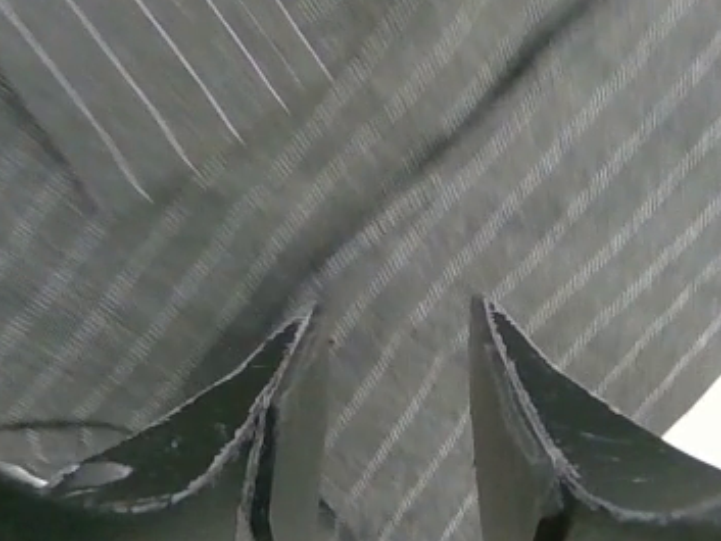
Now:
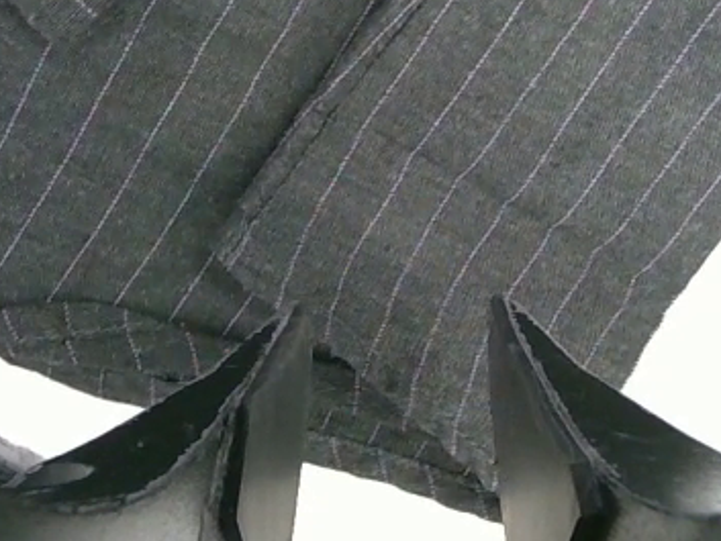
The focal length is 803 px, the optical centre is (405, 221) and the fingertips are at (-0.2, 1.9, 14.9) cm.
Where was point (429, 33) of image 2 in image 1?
[421, 234]
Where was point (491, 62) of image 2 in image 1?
[472, 265]
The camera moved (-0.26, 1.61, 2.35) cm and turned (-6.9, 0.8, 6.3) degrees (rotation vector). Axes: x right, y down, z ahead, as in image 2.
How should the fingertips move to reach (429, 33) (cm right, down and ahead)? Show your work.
In image 1: (421, 234)
Lens distortion: small
With the camera's turn undone = (421, 234) rotated by (6.9, -0.8, -6.3) degrees = (406, 136)
Shift in y = 136 - 33 = 103 px
Pixels from centre = 136 - 221 = -85 px
Depth = (focal length * move down - pixels from centre * move ahead) / shift = (803 * 1.61 - (-85) * 2.35) / 103 = (1292.83 - (-199.75)) / 103 = 1492.58 / 103 = 14.5 cm
Right of the camera = (x - centre x) * depth / focal length = (429 - 405) * 14.5 / 803 = 0.4 cm
Down from the camera = (y - centre y) * depth / focal length = (33 - 221) * 14.5 / 803 = -3.4 cm
Offset = (right, down, depth) - fingertips = (0.4, -3.4, 14.5) - (-0.2, 1.9, 14.9) = (0.6, -5.3, -0.4) cm
Between the fingers? no
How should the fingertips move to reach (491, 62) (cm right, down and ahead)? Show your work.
In image 1: (472, 265)
Lens distortion: small
With the camera's turn undone = (472, 265) rotated by (6.9, -0.8, -6.3) degrees = (460, 161)
Shift in y = 161 - 62 = 99 px
Pixels from centre = 161 - 221 = -60 px
Depth = (focal length * move down - pixels from centre * move ahead) / shift = (803 * 1.61 - (-60) * 2.35) / 99 = (1292.83 - (-141)) / 99 = 1433.83 / 99 = 14.5 cm
Right of the camera = (x - centre x) * depth / focal length = (491 - 405) * 14.5 / 803 = 1.6 cm
Down from the camera = (y - centre y) * depth / focal length = (62 - 221) * 14.5 / 803 = -2.9 cm
Offset = (right, down, depth) - fingertips = (1.6, -2.9, 14.5) - (-0.2, 1.9, 14.9) = (1.8, -4.8, -0.4) cm
Between the fingers? no
